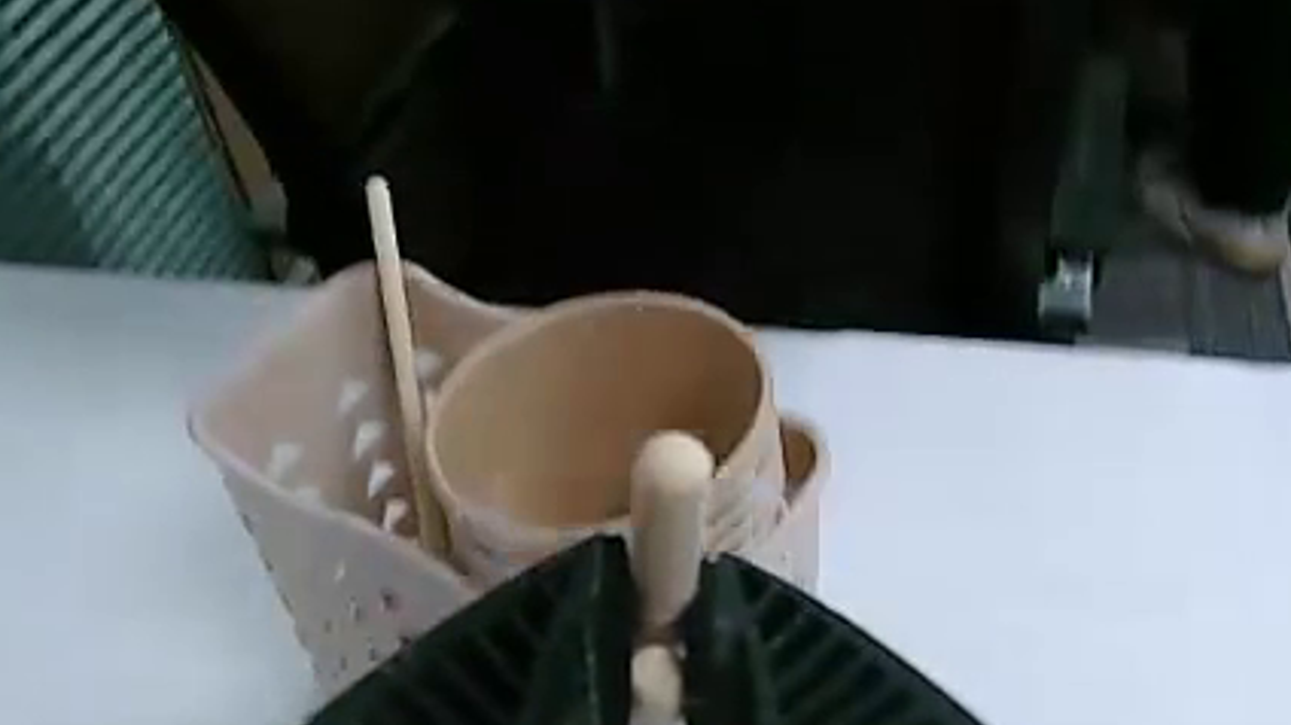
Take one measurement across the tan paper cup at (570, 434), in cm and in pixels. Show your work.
Actual size ≈ 7.4 cm
Endpoints: (427, 454), (771, 408)
Size in the image = √((771 − 427)² + (454 − 408)²) = 347 px
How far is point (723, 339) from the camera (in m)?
0.316
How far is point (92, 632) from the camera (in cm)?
47.5
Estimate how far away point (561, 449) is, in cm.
33.6
